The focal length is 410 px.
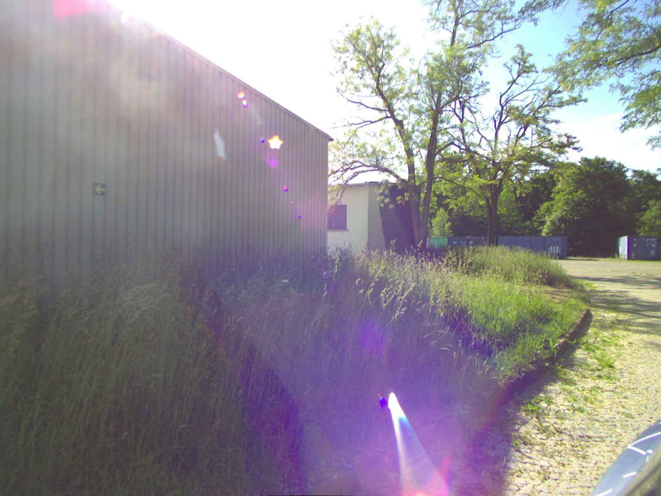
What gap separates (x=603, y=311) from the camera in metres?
10.7

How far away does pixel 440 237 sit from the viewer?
54385mm

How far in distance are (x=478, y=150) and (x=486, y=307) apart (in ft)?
50.6

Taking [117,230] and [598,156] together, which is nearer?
[117,230]

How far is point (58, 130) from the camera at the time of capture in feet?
18.2

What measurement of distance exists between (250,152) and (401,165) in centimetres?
1466

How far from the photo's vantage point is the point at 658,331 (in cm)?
793

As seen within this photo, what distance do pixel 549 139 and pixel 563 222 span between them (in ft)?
147

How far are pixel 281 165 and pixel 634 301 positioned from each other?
429 inches

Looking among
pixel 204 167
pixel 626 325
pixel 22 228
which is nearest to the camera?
pixel 22 228

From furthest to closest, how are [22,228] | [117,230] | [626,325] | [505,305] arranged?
[626,325] → [505,305] → [117,230] → [22,228]

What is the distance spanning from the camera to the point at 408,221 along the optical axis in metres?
26.7

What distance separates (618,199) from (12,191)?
6941 centimetres

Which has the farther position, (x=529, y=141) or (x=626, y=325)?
(x=529, y=141)

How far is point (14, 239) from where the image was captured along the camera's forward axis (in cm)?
512

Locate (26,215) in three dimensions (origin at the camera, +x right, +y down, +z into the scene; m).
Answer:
(-4.05, -0.42, 5.25)

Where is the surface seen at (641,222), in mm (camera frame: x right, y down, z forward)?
(46589, -3746, 63926)

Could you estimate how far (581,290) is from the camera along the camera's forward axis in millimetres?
14676

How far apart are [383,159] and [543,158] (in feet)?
40.4

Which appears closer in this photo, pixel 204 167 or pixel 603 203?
pixel 204 167

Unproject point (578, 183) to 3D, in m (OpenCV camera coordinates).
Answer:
(34.86, -8.79, 59.49)

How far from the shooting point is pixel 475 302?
6.71 metres

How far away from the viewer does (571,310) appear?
8888 mm
